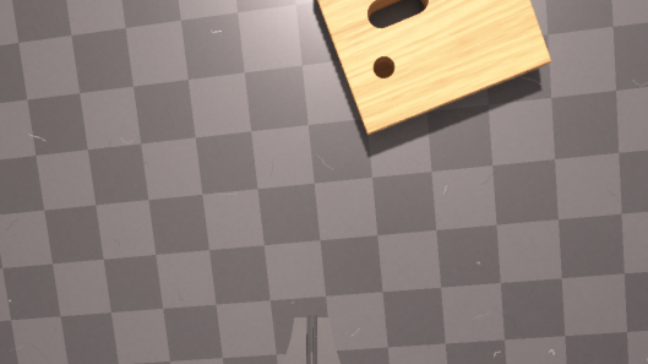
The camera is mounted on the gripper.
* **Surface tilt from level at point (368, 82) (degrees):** 0 deg
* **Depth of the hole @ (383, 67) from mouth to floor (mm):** 16mm
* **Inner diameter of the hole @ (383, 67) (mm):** 10mm
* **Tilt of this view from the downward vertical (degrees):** 5 deg
